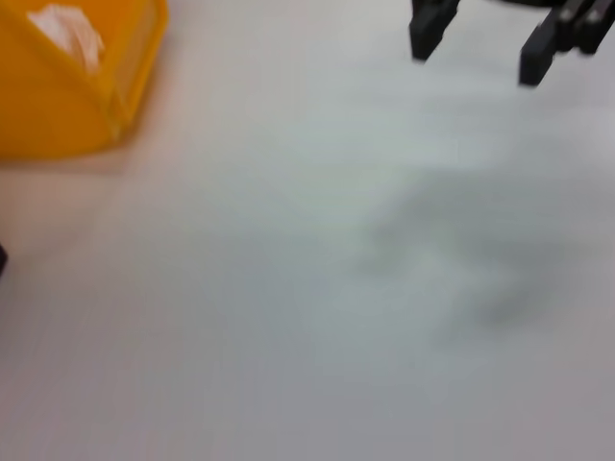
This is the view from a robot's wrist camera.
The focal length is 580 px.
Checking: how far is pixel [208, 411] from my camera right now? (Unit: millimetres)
251 millimetres.

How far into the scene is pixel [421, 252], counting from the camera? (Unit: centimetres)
30.0 centimetres.

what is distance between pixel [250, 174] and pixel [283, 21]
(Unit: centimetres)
16.2 centimetres.

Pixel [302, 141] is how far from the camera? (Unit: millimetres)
358 millimetres.

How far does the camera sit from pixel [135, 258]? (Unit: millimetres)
302 millimetres.

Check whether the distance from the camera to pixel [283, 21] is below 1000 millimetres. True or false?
True.

